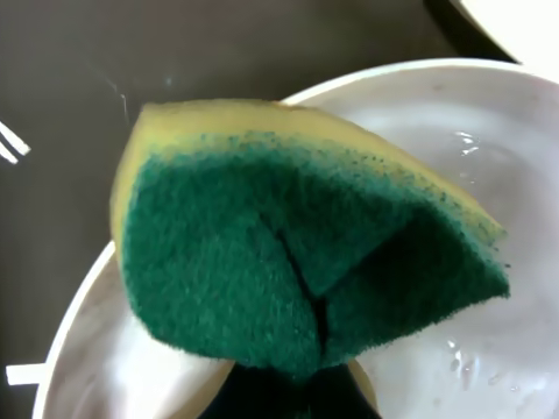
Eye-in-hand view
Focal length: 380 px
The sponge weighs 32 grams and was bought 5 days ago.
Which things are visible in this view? A sponge, a white round dish, a dark gripper and a dark surface are visible.
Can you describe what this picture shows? A green and yellow sponge is pinched in a dark gripper above a wet, white round dish on a dark surface.
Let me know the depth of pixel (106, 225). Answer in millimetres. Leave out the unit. 93
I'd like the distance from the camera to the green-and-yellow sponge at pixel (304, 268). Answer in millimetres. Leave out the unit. 60
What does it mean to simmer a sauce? It means cooking it gently just below a full boil, with small bubbles rising.
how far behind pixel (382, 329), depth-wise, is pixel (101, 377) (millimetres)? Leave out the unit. 33
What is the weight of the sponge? The sponge weighs 32 grams.
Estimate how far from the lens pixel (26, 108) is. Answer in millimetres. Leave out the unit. 84
